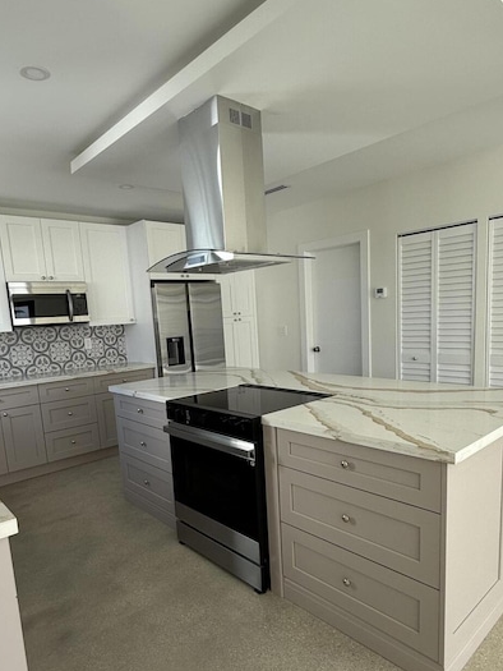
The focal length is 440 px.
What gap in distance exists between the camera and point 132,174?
331 centimetres

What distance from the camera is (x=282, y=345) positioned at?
18.3ft

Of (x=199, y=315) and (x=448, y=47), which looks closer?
(x=448, y=47)

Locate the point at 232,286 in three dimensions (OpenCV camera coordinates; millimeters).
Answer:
(-234, -540, 5396)

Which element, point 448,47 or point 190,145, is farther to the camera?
point 190,145

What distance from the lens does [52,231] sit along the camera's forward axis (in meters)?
4.41

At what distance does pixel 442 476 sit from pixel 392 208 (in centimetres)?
340

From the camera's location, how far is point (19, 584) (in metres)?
2.24

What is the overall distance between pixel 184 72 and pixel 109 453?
12.0 feet

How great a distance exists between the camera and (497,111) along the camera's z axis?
3020mm

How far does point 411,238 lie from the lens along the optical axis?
13.9 feet

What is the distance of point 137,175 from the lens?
3.35 metres

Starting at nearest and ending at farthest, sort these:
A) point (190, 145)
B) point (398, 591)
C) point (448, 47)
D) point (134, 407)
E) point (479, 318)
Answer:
point (398, 591)
point (448, 47)
point (190, 145)
point (134, 407)
point (479, 318)

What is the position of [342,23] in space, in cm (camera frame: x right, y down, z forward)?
(32, -111, 176)

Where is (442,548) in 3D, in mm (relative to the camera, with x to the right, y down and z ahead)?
(642, 727, 1448)

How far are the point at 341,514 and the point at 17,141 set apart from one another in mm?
2894

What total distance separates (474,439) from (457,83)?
1748 mm

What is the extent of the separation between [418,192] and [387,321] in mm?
1167

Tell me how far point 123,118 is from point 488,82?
74.1 inches

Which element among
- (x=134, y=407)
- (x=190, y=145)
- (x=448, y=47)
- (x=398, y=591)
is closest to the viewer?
(x=398, y=591)

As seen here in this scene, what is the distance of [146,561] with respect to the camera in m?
2.42

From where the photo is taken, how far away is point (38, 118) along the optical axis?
8.44 feet

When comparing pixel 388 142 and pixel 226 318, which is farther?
pixel 226 318
